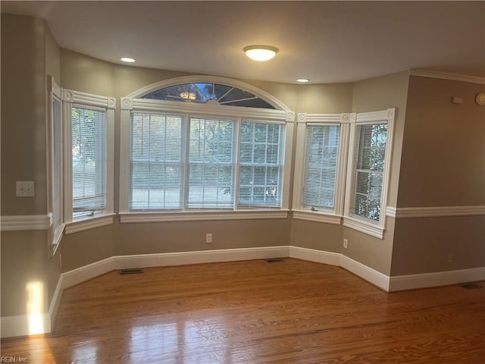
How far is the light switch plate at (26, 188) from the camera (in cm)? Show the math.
Endpoints: (15, 189), (34, 189)
Real size ~ 14.2 cm
Size in pixels = 34 - 15 = 19 px
Focal length ~ 340 px
Distance = focal length * real size / size in pixels = 340 * 14.2 / 19 = 254.1 cm
